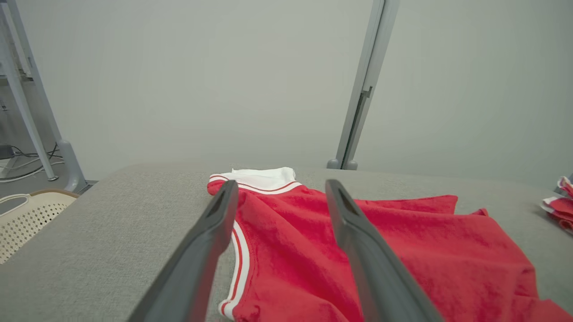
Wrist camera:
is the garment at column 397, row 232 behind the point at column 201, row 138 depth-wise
No
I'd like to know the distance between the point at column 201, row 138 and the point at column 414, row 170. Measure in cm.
Approximately 79.3 cm
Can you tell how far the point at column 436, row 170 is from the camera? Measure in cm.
Approximately 84.0 cm
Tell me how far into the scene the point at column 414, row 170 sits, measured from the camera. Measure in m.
Approximately 0.836 m
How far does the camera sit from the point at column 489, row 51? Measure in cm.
Approximately 63.0 cm
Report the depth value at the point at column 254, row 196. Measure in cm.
Approximately 28.6 cm
